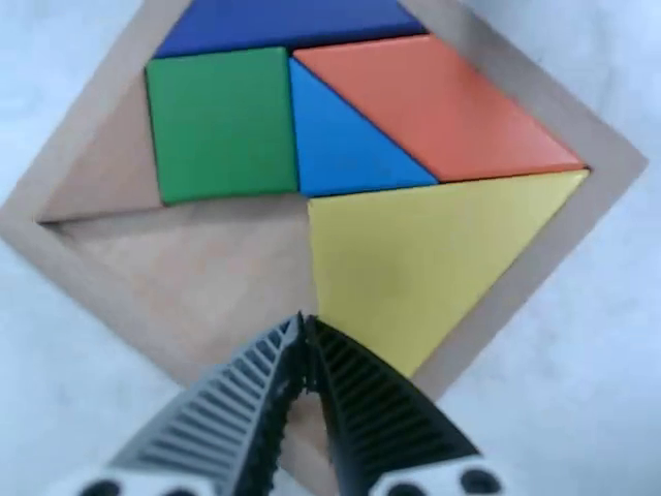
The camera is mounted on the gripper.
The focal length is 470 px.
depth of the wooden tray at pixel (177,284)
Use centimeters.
12.7 cm.

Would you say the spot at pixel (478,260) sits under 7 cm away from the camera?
Nope.

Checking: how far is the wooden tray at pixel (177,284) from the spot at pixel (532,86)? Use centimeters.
10.2 cm.

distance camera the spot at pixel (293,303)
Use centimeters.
12.5 cm.

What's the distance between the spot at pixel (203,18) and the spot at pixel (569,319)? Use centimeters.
11.8 cm.

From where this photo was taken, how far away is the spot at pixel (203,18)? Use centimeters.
11.3 cm.

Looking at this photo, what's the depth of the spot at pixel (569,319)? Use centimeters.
12.0 cm.

